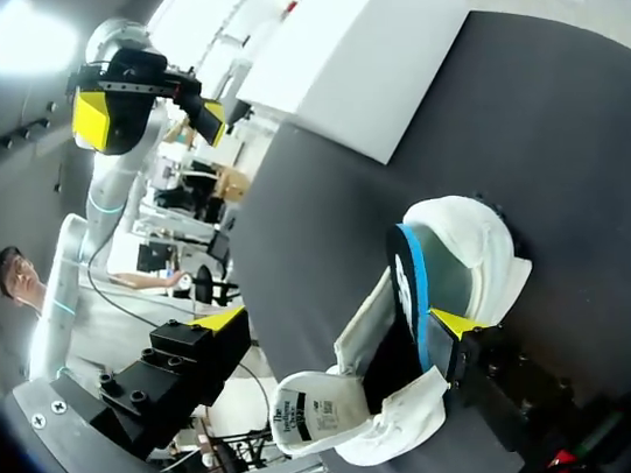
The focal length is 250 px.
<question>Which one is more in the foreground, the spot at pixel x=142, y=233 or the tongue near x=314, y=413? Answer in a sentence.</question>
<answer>Weighing the spot at pixel x=142, y=233 against the tongue near x=314, y=413 for camera distance, the nearer is the tongue near x=314, y=413.</answer>
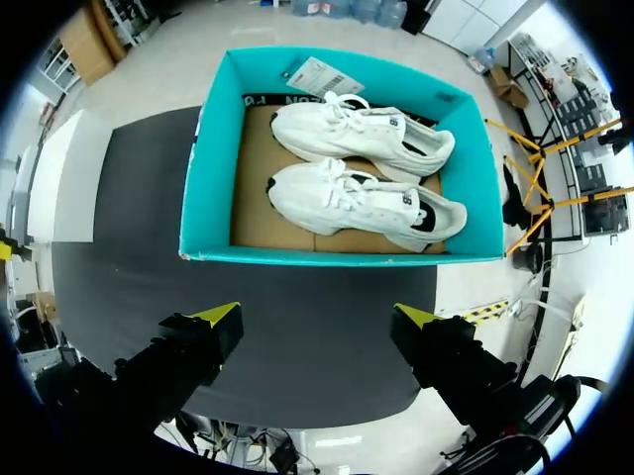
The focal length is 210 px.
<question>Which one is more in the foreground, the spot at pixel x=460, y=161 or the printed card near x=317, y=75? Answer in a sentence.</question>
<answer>Weighing the spot at pixel x=460, y=161 against the printed card near x=317, y=75 for camera distance, the nearer is the printed card near x=317, y=75.</answer>
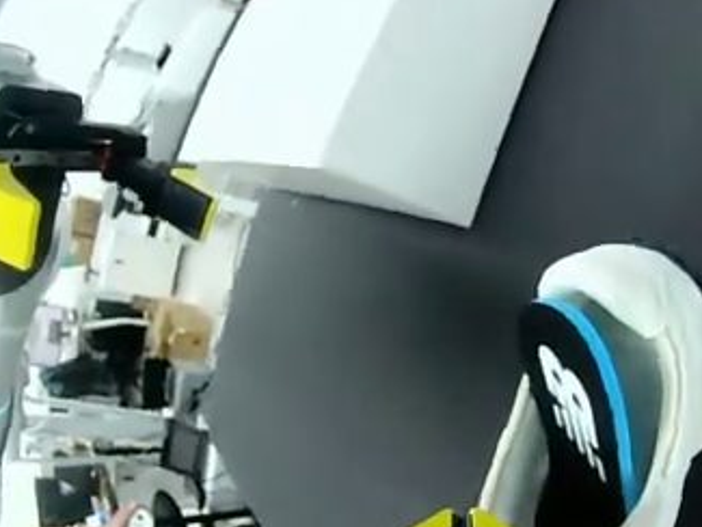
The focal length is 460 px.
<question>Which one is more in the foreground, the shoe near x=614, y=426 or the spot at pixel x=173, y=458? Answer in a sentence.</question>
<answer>Weighing the shoe near x=614, y=426 against the spot at pixel x=173, y=458 for camera distance, the nearer is the shoe near x=614, y=426.</answer>
